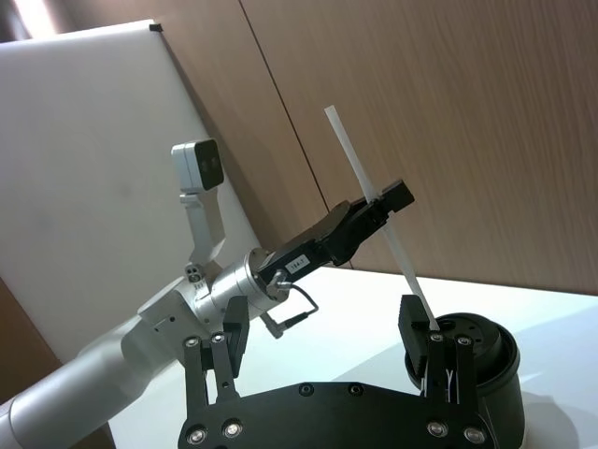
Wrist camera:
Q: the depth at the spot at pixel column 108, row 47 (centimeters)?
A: 79.6 cm
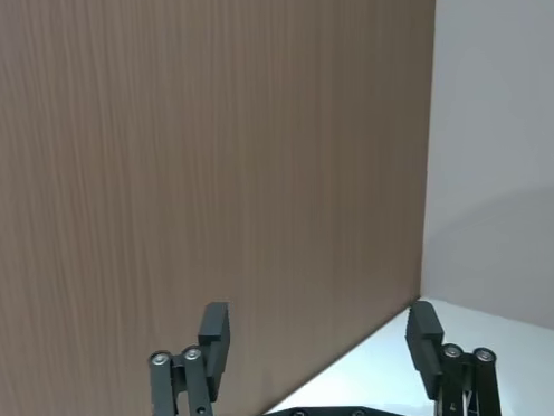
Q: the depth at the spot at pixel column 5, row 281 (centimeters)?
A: 28.7 cm
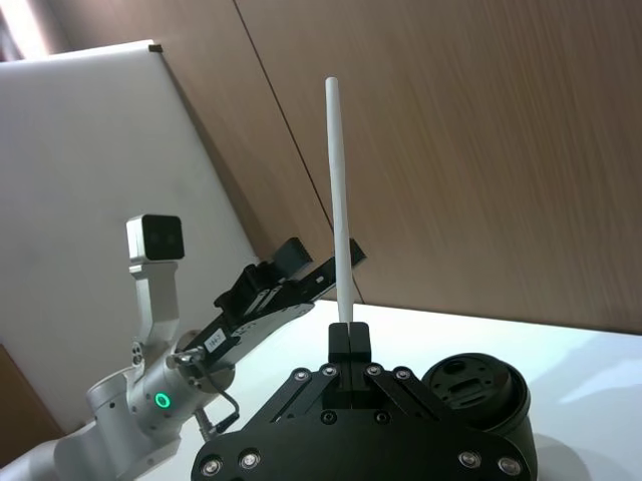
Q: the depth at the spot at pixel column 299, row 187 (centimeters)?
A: 75.8 cm
